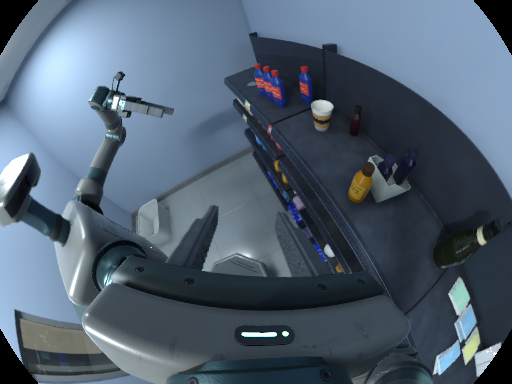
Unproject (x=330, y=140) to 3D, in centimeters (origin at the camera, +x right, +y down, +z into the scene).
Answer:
(30.0, -20.7, 63.9)

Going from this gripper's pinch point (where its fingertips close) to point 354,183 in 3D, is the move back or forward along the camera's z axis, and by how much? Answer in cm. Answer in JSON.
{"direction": "forward", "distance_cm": 23.1}

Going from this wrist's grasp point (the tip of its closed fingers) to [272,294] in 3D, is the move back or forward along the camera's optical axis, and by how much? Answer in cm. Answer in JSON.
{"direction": "back", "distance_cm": 14.4}

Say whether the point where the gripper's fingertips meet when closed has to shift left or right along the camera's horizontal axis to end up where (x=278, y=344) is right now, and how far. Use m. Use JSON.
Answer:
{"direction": "right", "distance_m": 0.017}

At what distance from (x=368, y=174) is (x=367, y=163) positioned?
0.094ft

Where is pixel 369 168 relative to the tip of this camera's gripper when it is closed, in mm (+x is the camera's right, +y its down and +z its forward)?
(296, -90, 167)

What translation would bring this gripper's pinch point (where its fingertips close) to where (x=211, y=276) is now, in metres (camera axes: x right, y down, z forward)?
(-0.009, 0.005, -0.137)

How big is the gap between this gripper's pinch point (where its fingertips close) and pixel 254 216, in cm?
160.2

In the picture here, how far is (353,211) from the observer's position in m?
0.48

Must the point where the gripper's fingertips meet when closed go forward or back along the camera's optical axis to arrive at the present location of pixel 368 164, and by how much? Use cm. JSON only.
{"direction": "forward", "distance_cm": 17.3}

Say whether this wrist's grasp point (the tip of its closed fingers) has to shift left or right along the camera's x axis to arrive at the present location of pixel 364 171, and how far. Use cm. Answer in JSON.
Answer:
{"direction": "right", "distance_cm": 28.7}

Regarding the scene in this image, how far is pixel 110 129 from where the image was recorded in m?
0.53

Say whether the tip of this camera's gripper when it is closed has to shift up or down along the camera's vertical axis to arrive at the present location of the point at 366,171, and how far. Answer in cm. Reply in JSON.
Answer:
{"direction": "up", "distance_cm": 8.3}

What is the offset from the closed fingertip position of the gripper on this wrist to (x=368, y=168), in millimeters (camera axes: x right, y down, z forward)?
(293, -90, 168)

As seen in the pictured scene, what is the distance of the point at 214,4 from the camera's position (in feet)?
2.58

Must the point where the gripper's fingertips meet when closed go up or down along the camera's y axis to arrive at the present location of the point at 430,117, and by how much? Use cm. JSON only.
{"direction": "up", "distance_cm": 24.0}

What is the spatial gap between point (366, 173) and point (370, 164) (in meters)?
0.03

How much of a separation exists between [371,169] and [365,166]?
18mm

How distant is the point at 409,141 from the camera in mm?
404

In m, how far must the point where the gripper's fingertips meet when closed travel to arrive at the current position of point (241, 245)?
1.55
